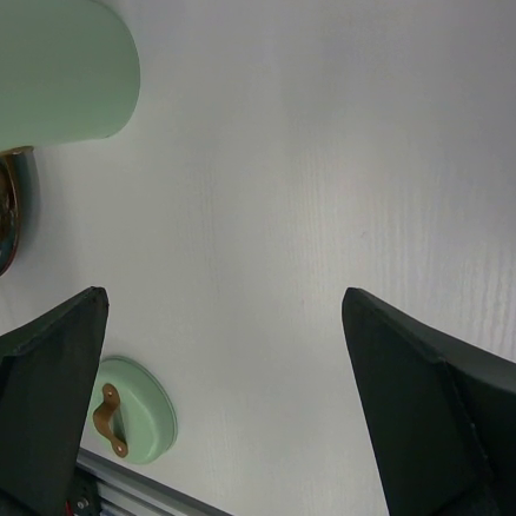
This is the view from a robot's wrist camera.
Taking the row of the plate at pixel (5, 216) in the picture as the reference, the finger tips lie below it.
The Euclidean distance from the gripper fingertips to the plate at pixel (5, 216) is 37.2 cm.
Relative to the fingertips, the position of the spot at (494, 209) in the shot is higher.
